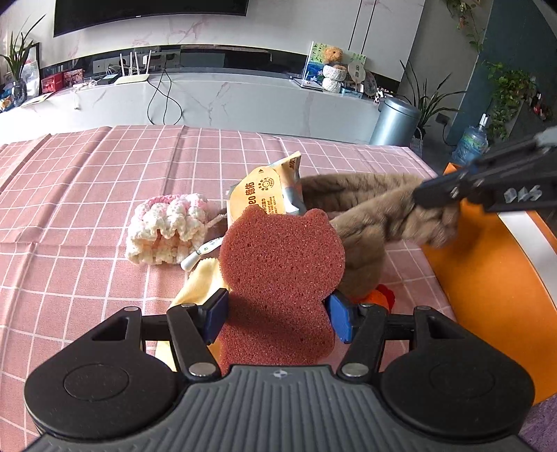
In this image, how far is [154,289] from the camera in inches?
8.14

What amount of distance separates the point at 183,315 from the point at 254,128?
143.8cm

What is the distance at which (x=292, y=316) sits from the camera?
0.414ft

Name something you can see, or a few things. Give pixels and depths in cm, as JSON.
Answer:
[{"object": "pale yellow cloth", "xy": [202, 282], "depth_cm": 15.7}, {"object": "orange box", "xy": [487, 278], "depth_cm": 19.9}, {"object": "yellow snack packet", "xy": [265, 191], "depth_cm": 22.0}, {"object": "headband", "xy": [376, 216], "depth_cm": 17.8}, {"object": "reddish-brown bear-shaped sponge", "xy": [279, 264], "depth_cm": 13.2}, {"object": "pink checked tablecloth", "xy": [87, 209], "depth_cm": 25.5}]

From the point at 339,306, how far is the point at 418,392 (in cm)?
6.8

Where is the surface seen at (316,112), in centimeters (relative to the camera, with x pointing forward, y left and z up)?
(137.6, -21.2, 69.8)

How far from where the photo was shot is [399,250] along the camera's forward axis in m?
0.303

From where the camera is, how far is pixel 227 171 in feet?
1.169

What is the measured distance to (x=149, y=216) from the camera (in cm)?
20.6

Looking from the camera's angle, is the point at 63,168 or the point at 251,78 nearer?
the point at 63,168

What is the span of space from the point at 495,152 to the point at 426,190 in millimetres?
76

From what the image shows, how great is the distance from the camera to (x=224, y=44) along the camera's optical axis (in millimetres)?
1189

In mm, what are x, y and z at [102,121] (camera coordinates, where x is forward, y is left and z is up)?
(1092, 988, 621)

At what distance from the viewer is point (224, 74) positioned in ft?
4.085

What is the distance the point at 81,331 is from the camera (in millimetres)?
159

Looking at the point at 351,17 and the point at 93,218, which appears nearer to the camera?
the point at 93,218

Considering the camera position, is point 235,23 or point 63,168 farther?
point 235,23

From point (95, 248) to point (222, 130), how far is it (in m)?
0.333
